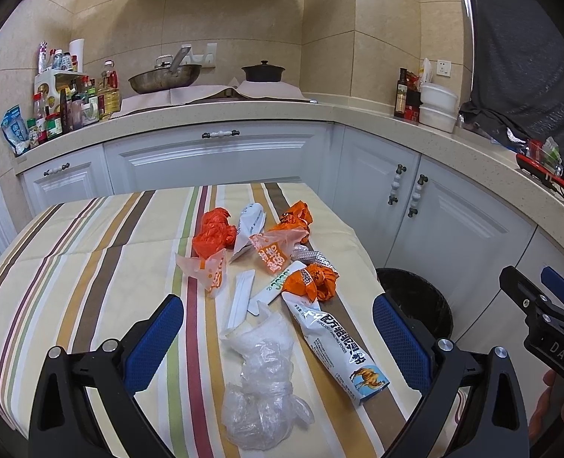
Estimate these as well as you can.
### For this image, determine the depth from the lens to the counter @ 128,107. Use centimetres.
The camera is 60.0 cm from the counter @ 128,107.

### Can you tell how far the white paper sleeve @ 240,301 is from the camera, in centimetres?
I'd estimate 22.8 cm.

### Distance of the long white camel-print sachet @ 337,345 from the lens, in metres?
About 0.172 m from the camera.

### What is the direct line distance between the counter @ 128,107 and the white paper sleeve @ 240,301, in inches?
Just about 31.6 in.

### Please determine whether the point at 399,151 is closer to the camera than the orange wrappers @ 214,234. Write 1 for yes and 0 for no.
0

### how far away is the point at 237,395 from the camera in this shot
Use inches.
5.1 in or so.

